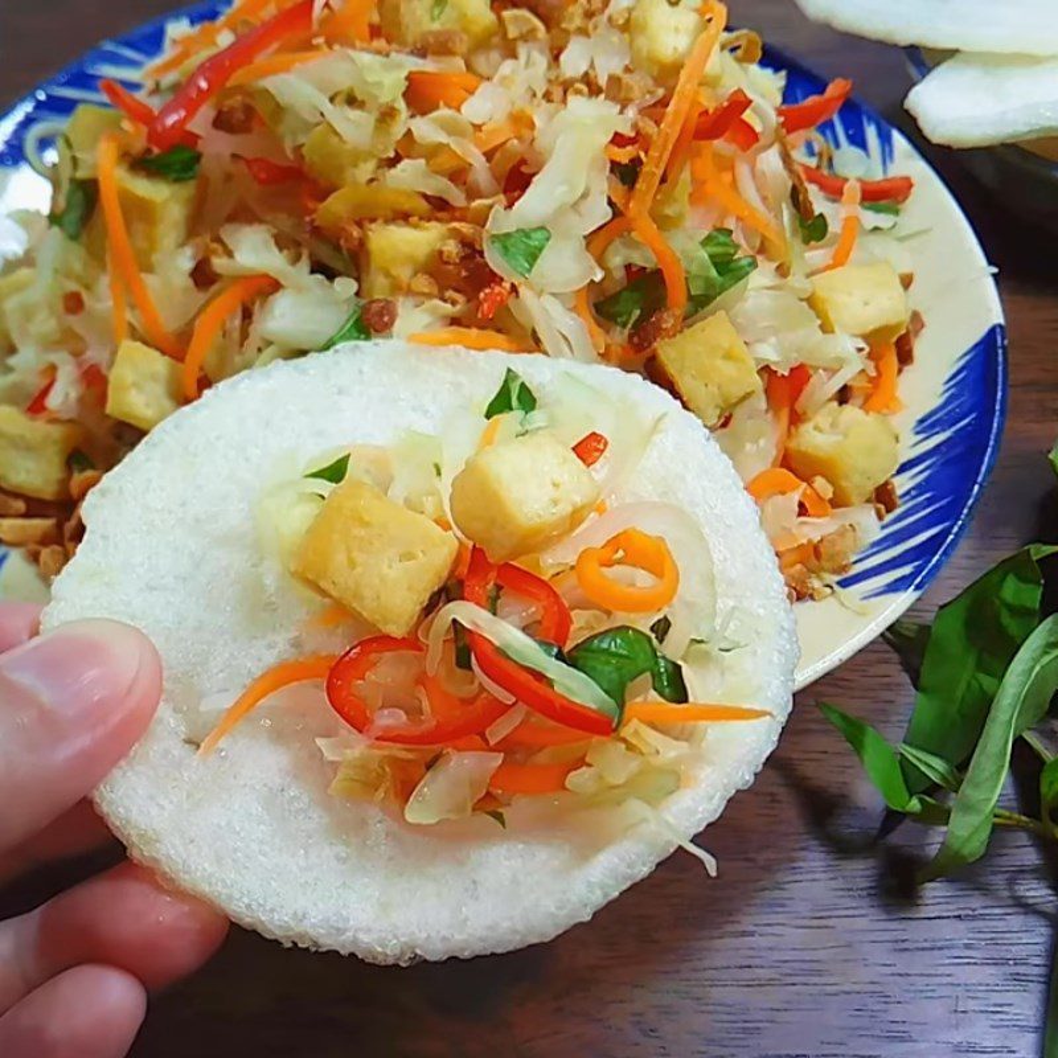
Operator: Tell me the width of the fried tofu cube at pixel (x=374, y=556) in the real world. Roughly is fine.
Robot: Width-wise, the fried tofu cube at pixel (x=374, y=556) comes in at 2cm.
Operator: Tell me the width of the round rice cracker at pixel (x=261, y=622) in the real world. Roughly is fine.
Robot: Width-wise, the round rice cracker at pixel (x=261, y=622) comes in at 9cm.
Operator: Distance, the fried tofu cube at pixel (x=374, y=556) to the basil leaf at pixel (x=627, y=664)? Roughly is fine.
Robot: The 3D distance between the fried tofu cube at pixel (x=374, y=556) and the basil leaf at pixel (x=627, y=664) comes to 3cm.
